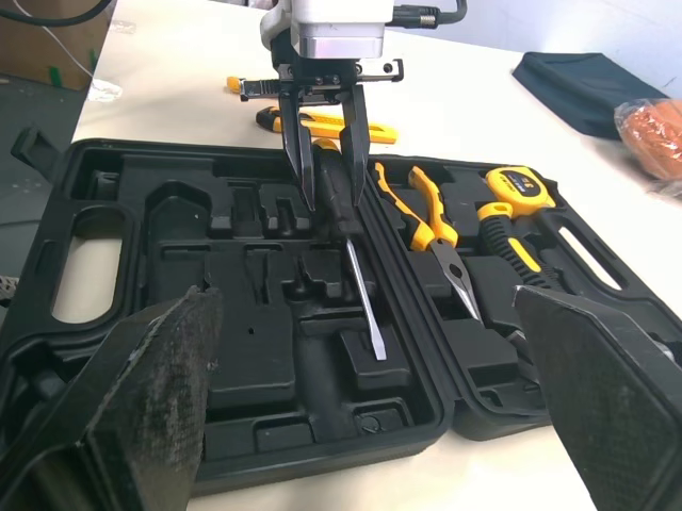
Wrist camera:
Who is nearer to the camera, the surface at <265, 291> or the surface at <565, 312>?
the surface at <565, 312>
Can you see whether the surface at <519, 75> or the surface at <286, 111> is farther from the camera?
the surface at <519, 75>
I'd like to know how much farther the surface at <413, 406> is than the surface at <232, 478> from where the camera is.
48 millimeters
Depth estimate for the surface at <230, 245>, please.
258 millimeters
